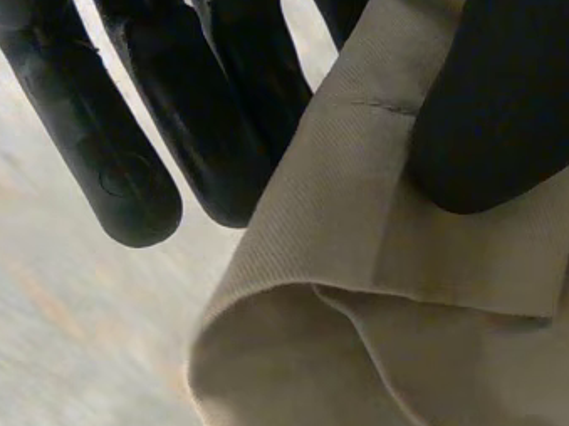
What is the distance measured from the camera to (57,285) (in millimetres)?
693

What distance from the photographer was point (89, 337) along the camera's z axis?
2.240 ft

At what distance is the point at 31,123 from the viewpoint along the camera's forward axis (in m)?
0.72

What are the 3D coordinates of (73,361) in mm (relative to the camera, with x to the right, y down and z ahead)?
(-216, 153, 679)

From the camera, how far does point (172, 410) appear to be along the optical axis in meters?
0.67

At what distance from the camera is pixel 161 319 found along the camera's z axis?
2.246 feet

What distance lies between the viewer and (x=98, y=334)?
68.3 cm

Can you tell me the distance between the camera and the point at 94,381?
67.4 cm

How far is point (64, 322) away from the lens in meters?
0.69

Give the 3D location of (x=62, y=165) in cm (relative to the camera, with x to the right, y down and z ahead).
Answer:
(-23.4, -5.0, 71.0)

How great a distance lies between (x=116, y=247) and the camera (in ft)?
2.29
